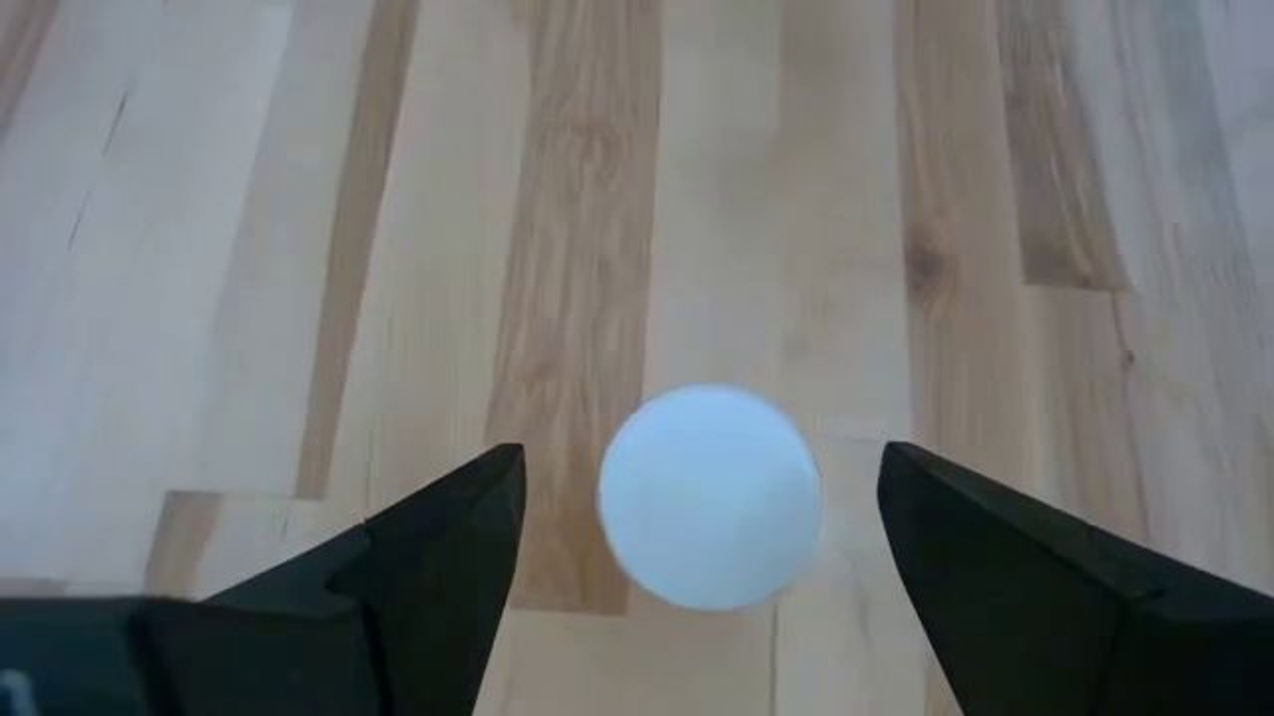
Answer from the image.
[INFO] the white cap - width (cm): 5
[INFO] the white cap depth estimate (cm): 13
